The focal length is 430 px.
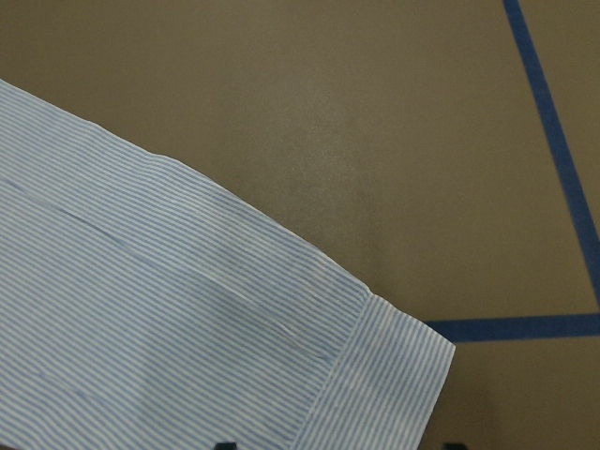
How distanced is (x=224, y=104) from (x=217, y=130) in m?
0.018

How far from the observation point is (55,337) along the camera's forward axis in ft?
0.653

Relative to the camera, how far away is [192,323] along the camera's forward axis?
0.199 meters

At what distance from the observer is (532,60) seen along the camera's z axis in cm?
25.4

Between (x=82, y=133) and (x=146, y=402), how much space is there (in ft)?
0.499

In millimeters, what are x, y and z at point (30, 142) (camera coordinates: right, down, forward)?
(-153, -46, 245)

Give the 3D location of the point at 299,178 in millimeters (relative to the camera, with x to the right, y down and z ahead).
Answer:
(-1, -24, 228)

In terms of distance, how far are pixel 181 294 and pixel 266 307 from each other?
0.041m

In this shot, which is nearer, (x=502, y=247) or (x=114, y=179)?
(x=502, y=247)

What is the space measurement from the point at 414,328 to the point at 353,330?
1.06 inches

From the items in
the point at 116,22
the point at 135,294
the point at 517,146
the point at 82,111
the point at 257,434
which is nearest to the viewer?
the point at 257,434

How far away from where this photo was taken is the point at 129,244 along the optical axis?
0.216 meters

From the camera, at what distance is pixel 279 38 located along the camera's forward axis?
269 mm

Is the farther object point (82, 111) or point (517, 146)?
point (82, 111)

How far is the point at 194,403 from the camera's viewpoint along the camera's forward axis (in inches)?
7.28

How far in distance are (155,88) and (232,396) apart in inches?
7.04

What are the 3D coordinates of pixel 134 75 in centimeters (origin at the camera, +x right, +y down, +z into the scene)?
(-10.0, -8.9, 26.1)

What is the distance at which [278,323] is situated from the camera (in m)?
0.197

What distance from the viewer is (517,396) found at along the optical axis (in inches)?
7.15

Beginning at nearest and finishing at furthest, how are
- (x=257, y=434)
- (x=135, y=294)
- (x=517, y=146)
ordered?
1. (x=257, y=434)
2. (x=135, y=294)
3. (x=517, y=146)

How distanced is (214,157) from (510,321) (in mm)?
167

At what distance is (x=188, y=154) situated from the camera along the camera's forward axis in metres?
0.237

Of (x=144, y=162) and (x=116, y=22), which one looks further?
(x=116, y=22)
